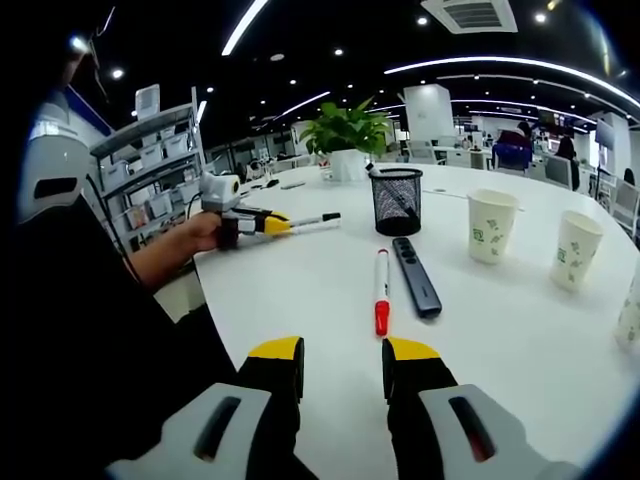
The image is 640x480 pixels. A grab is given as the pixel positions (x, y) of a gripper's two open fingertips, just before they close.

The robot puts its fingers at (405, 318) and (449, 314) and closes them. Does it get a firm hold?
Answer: No

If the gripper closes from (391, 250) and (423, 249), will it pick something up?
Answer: No

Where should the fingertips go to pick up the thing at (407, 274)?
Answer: [[395, 280], [433, 277]]

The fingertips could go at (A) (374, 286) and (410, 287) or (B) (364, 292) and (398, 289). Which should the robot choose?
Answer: B

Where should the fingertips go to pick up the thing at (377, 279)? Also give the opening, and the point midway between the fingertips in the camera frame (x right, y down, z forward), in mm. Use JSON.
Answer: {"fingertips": [[365, 289], [398, 288]], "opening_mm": 36, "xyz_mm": [49, 49, 220]}

